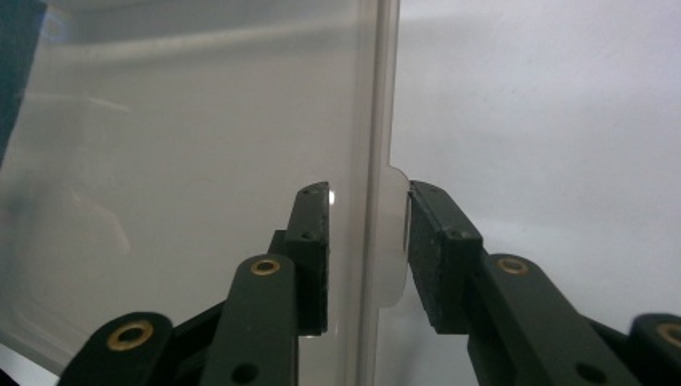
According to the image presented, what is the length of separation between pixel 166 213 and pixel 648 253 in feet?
0.710

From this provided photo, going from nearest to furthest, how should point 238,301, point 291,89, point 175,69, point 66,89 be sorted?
point 238,301
point 291,89
point 175,69
point 66,89

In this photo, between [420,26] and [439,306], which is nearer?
[439,306]

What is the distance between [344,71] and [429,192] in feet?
0.290

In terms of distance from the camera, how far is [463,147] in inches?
5.24

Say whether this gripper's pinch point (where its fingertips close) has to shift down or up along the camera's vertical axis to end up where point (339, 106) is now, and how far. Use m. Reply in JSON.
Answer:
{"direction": "up", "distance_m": 0.048}

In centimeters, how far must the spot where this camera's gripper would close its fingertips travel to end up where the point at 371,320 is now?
4.1

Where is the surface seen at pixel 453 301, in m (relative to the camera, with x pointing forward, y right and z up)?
(0.079, 0.026, -0.024)

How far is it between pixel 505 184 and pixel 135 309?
205 mm

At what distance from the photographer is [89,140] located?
25.1 centimetres

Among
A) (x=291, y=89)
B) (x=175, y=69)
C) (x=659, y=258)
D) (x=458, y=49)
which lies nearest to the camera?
(x=659, y=258)

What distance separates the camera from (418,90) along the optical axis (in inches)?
5.69

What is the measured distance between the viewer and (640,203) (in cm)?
10.7

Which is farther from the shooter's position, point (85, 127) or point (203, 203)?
point (85, 127)

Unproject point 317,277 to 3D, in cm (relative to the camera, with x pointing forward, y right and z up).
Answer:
(7.8, -0.5, -1.9)

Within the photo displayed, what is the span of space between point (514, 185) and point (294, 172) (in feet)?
0.307

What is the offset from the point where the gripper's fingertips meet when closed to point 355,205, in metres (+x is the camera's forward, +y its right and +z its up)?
(0.031, -0.002, 0.004)

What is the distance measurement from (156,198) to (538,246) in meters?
0.199

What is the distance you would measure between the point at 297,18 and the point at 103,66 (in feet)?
0.564

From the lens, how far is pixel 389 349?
0.439 feet

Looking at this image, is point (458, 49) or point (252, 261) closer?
point (252, 261)

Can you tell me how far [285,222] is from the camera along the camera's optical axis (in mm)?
163

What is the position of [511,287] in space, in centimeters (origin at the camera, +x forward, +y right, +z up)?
(6.5, 3.2, -1.8)

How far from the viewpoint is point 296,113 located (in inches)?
6.71

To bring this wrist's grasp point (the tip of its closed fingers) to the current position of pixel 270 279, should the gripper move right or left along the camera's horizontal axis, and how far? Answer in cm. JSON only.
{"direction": "left", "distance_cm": 2.2}

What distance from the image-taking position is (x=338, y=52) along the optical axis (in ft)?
0.540

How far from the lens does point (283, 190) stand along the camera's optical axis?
0.167 m
